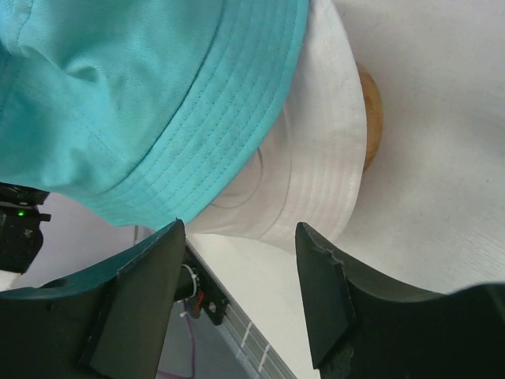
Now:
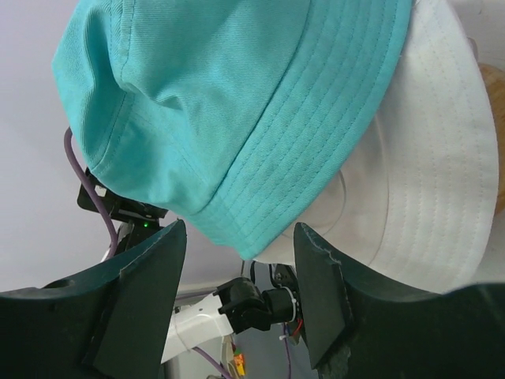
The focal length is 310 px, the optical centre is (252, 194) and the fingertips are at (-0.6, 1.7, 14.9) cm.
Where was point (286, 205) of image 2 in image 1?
[216, 176]
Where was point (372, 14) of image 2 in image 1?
[278, 3]
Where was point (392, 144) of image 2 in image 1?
[295, 120]
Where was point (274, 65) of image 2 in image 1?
[199, 43]
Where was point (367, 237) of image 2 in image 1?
[274, 200]
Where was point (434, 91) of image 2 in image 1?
[325, 79]
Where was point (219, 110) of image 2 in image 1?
[144, 85]
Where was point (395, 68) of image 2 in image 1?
[299, 55]
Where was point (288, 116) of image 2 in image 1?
[214, 94]
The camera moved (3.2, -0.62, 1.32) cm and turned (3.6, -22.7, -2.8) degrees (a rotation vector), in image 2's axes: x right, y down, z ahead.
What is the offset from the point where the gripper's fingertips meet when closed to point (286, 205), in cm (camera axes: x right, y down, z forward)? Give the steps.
Match in image 1: (216, 176)
Lens distortion: small
Without the rotation = (216, 176) rotated by (-3.6, 22.7, 2.8) degrees = (342, 197)
Shift in x = 342 - 286 = 56 px
Pixels from centre = 342 - 252 = 90 px
Depth = (focal length * move right - pixels from centre * move ahead) / shift = (310 * 3.2 - 90 * 1.32) / 56 = (992 - 118.8) / 56 = 873.2 / 56 = 15.6 cm
Right of the camera = (x - centre x) * depth / focal length = (286 - 252) * 15.6 / 310 = 1.7 cm
Down from the camera = (y - centre y) * depth / focal length = (205 - 194) * 15.6 / 310 = 0.6 cm
Offset = (right, down, depth) - fingertips = (1.7, 0.6, 15.6) - (-0.6, 1.7, 14.9) = (2.3, -1.1, 0.7) cm
Is that point where the fingertips would close? maybe
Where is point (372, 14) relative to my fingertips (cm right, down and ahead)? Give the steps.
Match in image 1: (278, 3)
Lens distortion: small
Without the rotation = (278, 3) rotated by (-3.6, 22.7, 2.8) degrees = (420, 12)
Shift in x = 420 - 372 = 48 px
Pixels from centre = 420 - 252 = 168 px
Depth = (focal length * move right - pixels from centre * move ahead) / shift = (310 * 3.2 - 168 * 1.32) / 48 = (992 - 221.76) / 48 = 770.24 / 48 = 16.0 cm
Right of the camera = (x - centre x) * depth / focal length = (372 - 252) * 16.0 / 310 = 6.2 cm
Down from the camera = (y - centre y) * depth / focal length = (14 - 194) * 16.0 / 310 = -9.3 cm
Offset = (right, down, depth) - fingertips = (6.2, -9.3, 16.0) - (-0.6, 1.7, 14.9) = (6.8, -11.0, 1.1) cm
Is that point where the fingertips would close? no
